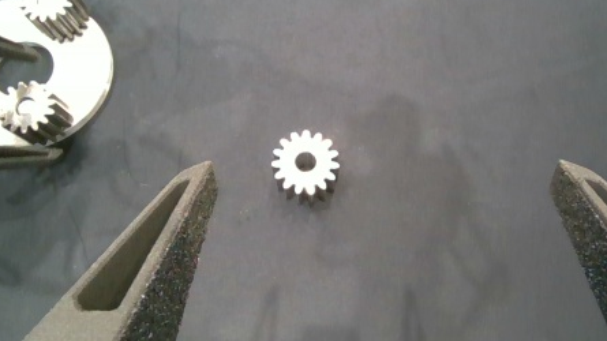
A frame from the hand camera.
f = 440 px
So which is further, pixel (579, 201) or pixel (337, 213)?
a: pixel (579, 201)
b: pixel (337, 213)
b
Depth of pixel (471, 119) from the viewer?
a: 4 inches
b: 2 inches
c: 15 inches
d: 8 inches
c
Tell me the distance from the viewpoint to pixel (87, 60).
a: 15 inches
b: 8 inches
a
how far is pixel (87, 60) from pixel (412, 92) in real life
a: 11 inches
b: 17 inches
a
Does pixel (412, 92) lie beyond 8.2 inches of the camera?
a: Yes
b: No
a
